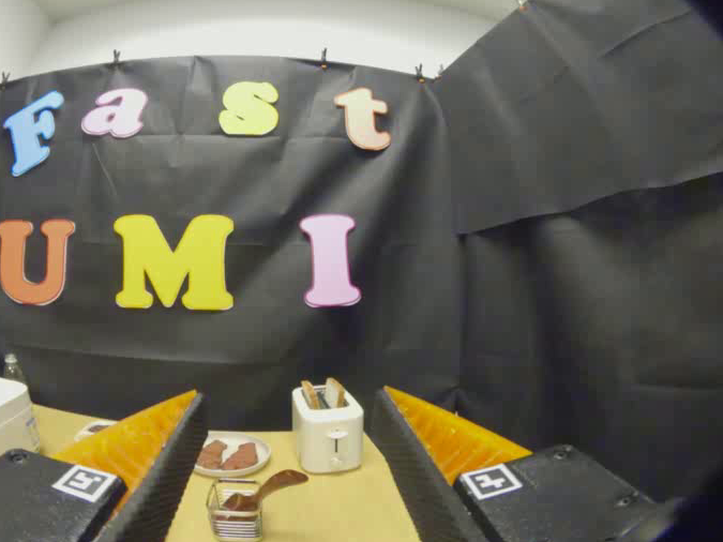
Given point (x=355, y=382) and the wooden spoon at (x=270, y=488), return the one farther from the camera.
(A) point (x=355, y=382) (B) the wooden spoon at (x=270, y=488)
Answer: (A)
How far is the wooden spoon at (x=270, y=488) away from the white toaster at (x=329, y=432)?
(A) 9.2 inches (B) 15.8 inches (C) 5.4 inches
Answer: (A)
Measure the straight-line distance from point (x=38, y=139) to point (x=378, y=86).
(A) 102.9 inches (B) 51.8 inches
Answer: (B)
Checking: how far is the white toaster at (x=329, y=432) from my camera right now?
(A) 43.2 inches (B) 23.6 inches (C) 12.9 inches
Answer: (B)
